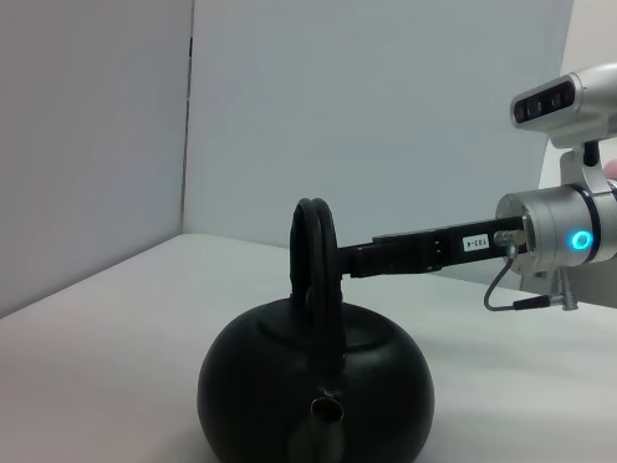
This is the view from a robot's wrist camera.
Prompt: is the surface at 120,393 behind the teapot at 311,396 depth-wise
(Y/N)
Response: Y

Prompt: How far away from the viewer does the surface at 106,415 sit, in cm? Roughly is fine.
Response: 48 cm

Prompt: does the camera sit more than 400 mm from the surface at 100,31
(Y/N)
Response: Y

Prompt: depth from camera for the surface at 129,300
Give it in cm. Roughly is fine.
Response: 67 cm

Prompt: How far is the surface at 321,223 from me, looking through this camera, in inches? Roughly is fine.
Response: 15 in

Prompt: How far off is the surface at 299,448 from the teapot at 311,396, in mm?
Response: 25 mm

